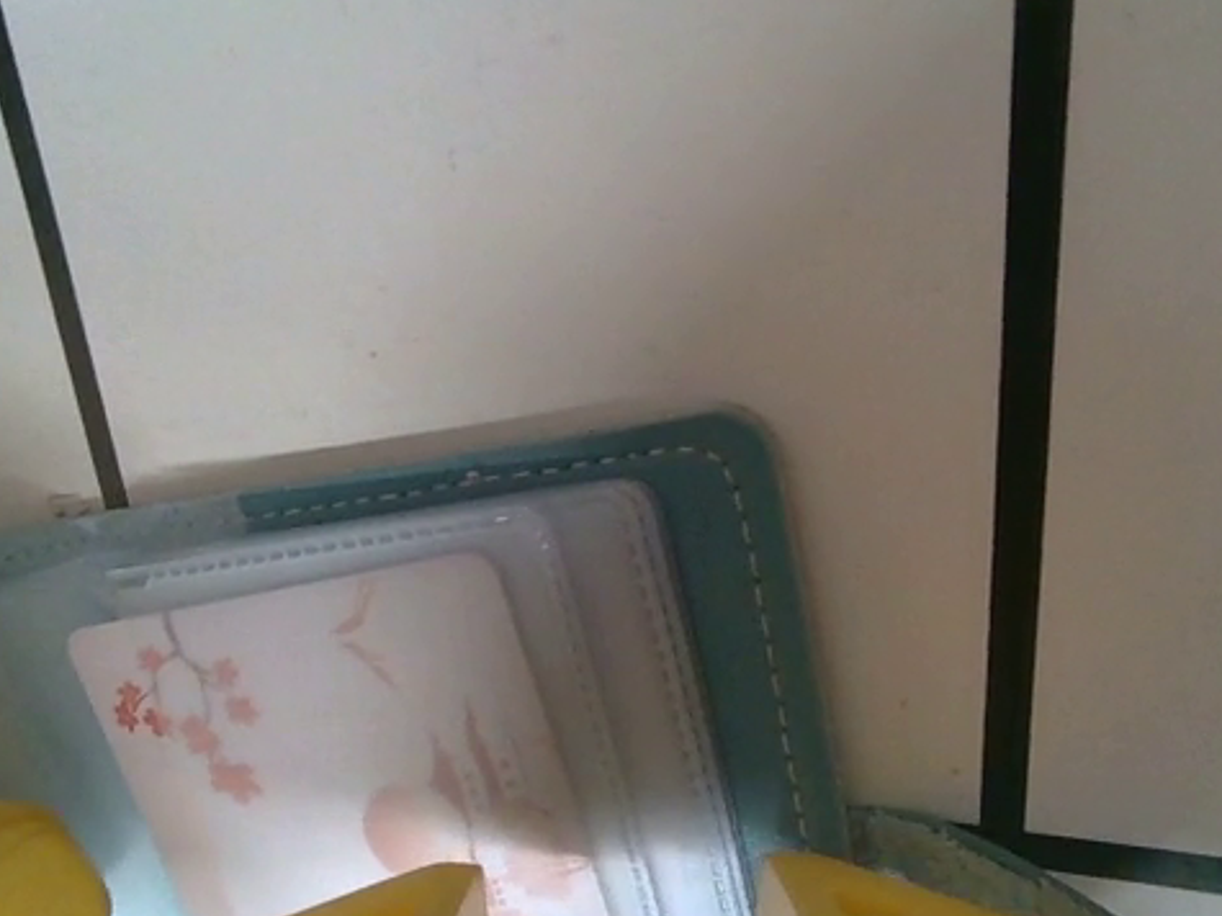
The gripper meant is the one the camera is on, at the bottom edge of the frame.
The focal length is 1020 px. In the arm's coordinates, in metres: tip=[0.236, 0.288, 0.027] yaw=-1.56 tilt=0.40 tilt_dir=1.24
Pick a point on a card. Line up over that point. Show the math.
Card: at (322, 739)
Going straight down, the gripper lands at: (670, 826)
Error right in the image ≈ -0.037 m
Error up in the image ≈ 0.007 m
Image right, in the arm's axes = (cos(yaw), sin(yaw)) = (cos(-1.56), sin(-1.56)) = (0.011, -1.000)
Image up, in the arm's axes = (-sin(yaw), cos(yaw)) = (1.000, 0.011)
Move = error right × image right + error up × image up = -0.037 × (0.011, -1.000) + 0.007 × (1.000, 0.011) = (0.007, 0.037) m
Goal = tip + move = (0.236, 0.288) + (0.007, 0.037) = (0.243, 0.325) m
Distance to move = √(0.007² + 0.037²) = 0.038 m
Already lined up (within 0.02 m)? 0.038 ≥ 0.02, so no
